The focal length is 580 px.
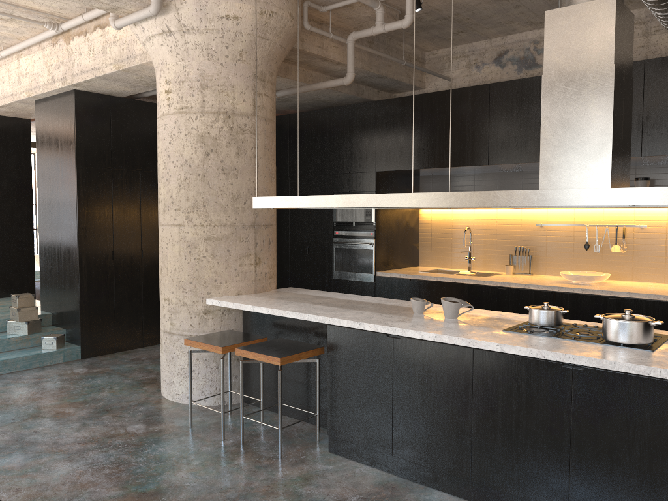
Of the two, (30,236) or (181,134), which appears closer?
(181,134)

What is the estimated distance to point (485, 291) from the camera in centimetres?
616

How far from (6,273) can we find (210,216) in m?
4.96

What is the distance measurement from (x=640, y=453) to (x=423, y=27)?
528 cm

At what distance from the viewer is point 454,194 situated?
3537 millimetres

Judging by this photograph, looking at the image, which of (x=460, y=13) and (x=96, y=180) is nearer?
(x=460, y=13)

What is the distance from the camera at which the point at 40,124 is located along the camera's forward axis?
6.94 m

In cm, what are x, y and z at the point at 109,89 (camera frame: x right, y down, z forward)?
(-246, -177, 636)

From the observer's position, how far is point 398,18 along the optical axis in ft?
19.8

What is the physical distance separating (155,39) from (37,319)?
3542mm

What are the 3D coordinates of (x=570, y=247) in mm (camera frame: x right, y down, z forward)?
(2681, -33, 6559)

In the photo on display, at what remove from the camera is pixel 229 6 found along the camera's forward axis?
4.62m

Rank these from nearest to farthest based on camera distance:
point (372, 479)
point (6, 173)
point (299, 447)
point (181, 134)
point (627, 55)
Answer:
point (627, 55), point (372, 479), point (299, 447), point (181, 134), point (6, 173)

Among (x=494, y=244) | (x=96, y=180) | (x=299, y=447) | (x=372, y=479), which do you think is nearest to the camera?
(x=372, y=479)

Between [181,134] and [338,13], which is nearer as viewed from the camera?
[181,134]

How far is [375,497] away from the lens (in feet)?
11.1

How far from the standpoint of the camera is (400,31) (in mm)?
6793

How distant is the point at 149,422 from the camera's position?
4590 millimetres

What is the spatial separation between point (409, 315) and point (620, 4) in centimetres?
223

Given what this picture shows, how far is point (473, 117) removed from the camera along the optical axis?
615 cm

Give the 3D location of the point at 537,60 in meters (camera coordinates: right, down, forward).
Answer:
(2.36, -2.20, 6.71)

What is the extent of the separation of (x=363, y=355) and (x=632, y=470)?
164 centimetres

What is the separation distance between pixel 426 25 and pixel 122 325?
16.4ft
